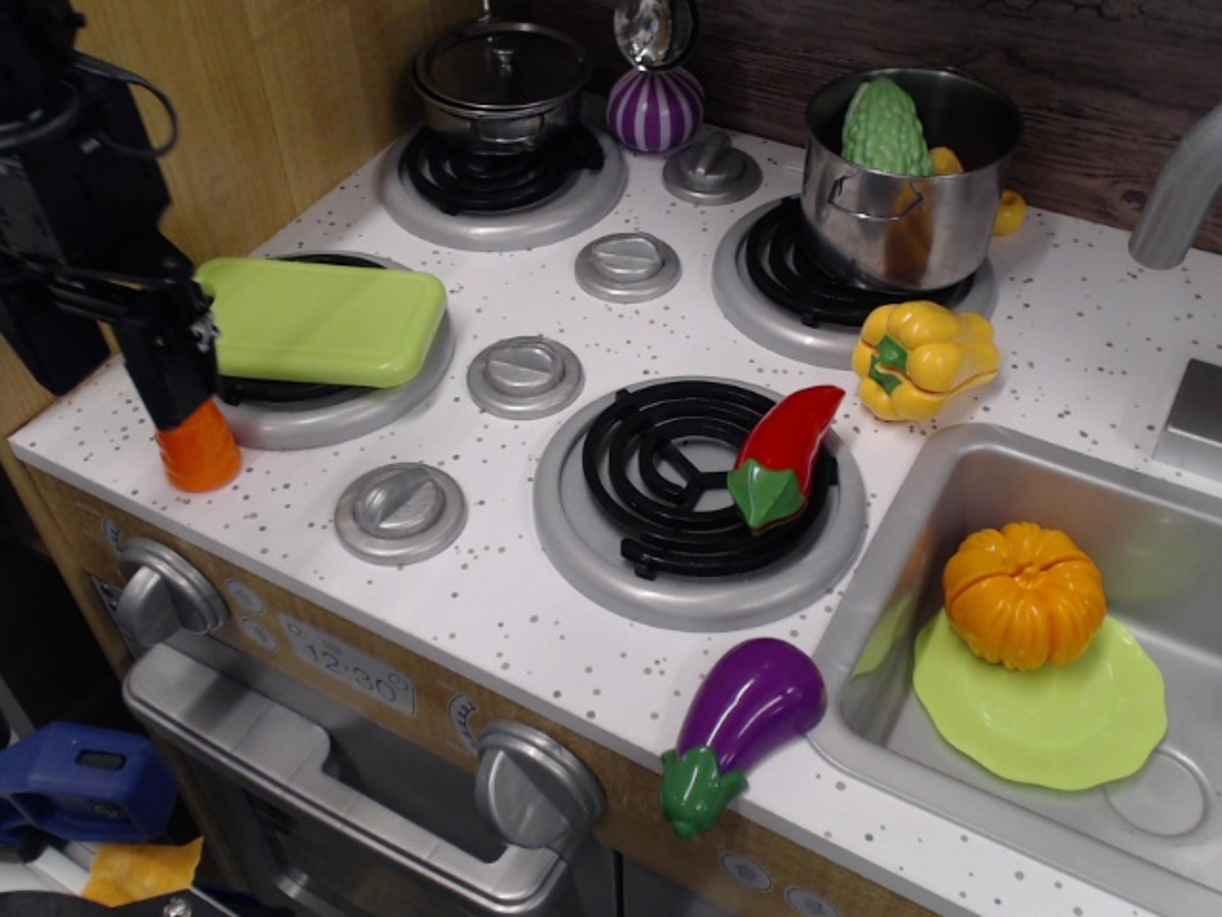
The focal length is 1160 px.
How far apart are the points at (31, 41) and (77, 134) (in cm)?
2.8
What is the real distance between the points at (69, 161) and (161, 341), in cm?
5.8
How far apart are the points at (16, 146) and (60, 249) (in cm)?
3.6
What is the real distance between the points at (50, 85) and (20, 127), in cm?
2.0
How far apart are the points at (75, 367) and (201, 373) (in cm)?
5.8
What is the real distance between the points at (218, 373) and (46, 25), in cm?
12.0
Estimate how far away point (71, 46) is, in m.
0.338
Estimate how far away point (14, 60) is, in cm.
31.8
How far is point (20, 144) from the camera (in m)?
0.326
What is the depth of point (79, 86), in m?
0.346
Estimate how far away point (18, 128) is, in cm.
32.4
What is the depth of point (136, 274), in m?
0.350
